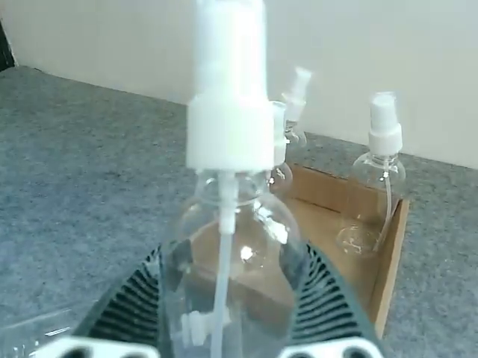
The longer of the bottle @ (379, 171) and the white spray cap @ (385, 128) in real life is the bottle.
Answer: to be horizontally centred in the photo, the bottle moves left.
